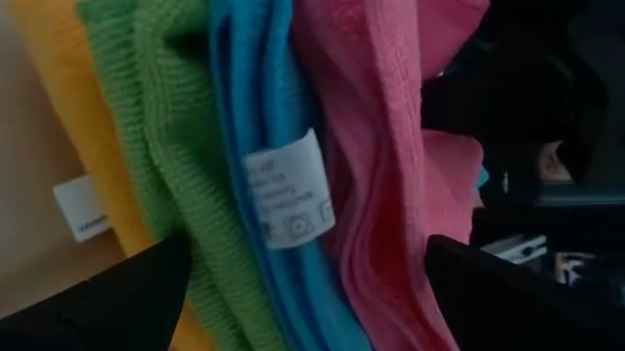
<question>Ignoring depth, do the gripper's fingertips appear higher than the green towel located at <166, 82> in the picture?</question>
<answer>no</answer>
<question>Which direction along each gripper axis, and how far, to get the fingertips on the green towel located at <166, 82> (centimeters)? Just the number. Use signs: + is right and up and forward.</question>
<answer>-3.6, 4.9, -0.7</answer>
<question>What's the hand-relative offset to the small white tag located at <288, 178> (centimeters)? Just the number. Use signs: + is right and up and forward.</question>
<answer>-0.8, 2.7, -1.2</answer>
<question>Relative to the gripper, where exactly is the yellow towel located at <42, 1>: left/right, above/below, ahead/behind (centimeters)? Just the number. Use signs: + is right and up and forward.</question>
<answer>-7.2, 6.8, 1.1</answer>
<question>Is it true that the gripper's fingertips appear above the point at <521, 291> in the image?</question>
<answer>yes</answer>
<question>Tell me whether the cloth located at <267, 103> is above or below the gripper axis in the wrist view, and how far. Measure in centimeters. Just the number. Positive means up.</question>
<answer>4.4</answer>
